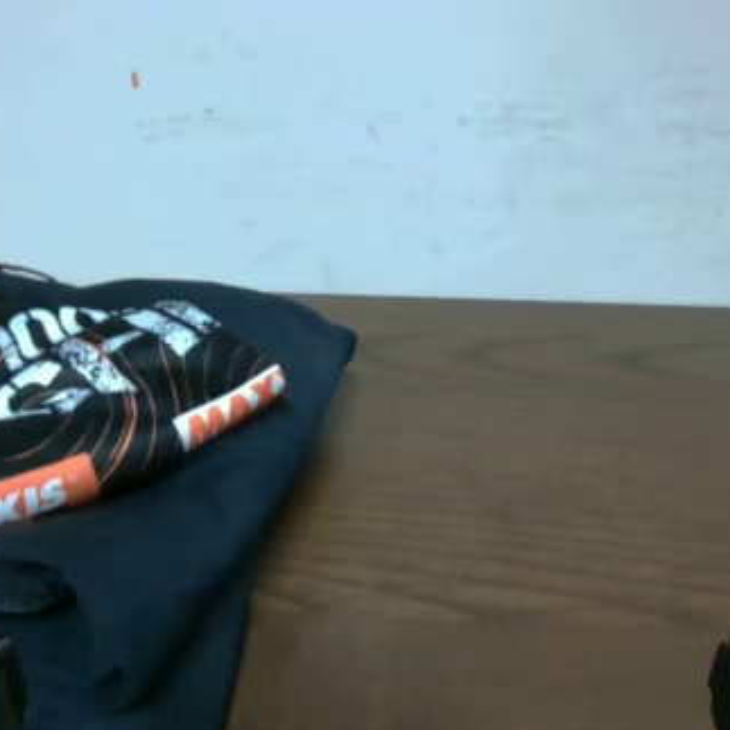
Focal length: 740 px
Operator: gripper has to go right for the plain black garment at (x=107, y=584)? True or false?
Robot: False
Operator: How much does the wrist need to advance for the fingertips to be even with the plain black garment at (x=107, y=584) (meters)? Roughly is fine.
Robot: Approximately 0.12 meters
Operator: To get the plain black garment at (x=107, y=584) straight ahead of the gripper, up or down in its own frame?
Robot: Down
